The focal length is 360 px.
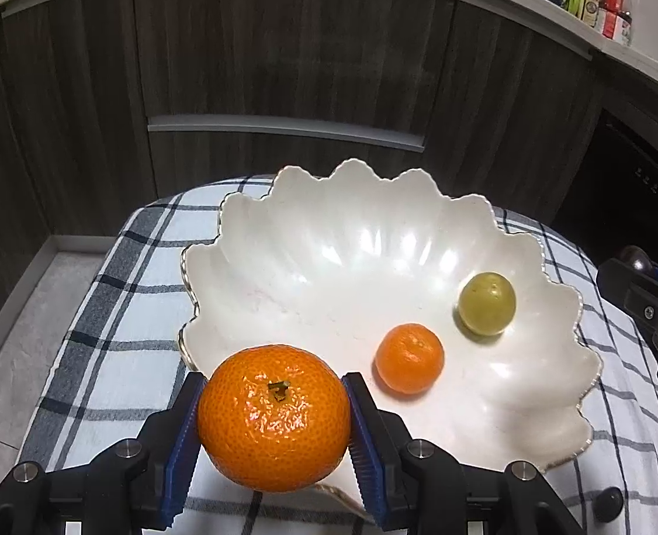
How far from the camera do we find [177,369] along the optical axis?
0.210 m

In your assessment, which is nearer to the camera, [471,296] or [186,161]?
[471,296]

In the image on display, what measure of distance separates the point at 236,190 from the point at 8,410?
2.478 ft

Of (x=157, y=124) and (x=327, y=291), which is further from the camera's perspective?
(x=157, y=124)

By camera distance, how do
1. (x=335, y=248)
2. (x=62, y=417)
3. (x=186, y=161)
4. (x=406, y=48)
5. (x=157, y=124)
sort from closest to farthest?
(x=62, y=417)
(x=335, y=248)
(x=406, y=48)
(x=157, y=124)
(x=186, y=161)

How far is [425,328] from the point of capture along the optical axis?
0.220m

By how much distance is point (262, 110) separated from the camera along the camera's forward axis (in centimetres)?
65.4

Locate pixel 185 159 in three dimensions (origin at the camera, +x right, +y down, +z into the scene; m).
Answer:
(-0.303, -0.240, 0.710)

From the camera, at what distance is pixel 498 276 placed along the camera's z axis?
253 millimetres

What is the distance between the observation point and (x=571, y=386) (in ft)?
0.633

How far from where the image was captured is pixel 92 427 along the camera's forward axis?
166 millimetres

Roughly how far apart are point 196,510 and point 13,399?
2.546 feet

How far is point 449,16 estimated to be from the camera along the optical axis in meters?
0.521

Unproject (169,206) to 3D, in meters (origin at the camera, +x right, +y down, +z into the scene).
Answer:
(-0.156, -0.063, 0.326)

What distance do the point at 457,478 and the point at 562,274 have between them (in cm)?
38.3

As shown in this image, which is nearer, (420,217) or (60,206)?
(420,217)

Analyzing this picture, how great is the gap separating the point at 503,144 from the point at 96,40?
874mm

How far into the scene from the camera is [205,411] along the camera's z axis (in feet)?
0.283

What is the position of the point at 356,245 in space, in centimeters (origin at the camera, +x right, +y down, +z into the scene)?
(2.4, -1.9, 30.9)

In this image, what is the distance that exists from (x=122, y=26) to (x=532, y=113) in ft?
2.787

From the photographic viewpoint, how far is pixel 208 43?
1.787 feet

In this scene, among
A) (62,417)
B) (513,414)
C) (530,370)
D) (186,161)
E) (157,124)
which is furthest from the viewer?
(186,161)

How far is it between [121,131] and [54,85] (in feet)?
0.666
